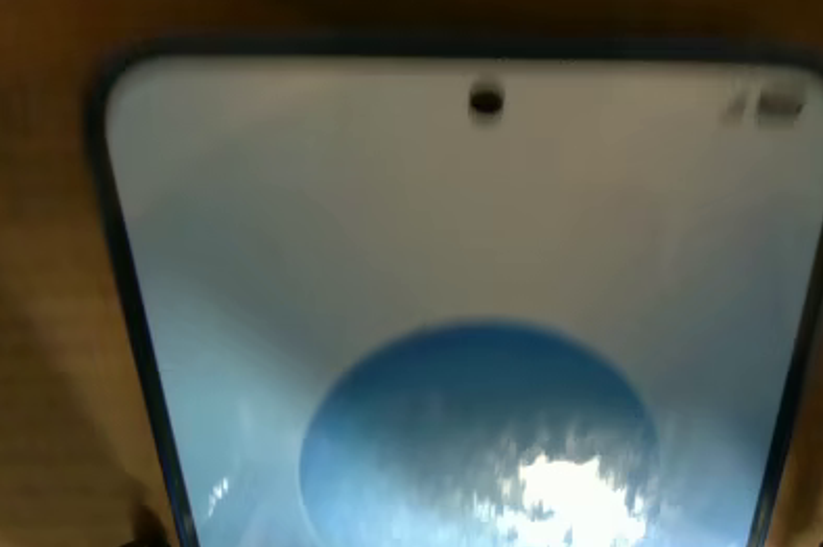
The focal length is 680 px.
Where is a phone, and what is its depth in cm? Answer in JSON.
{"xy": [473, 245], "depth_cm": 7.5}
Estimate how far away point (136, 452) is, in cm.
8.7
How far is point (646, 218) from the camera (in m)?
0.075
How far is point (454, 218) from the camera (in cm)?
7.3
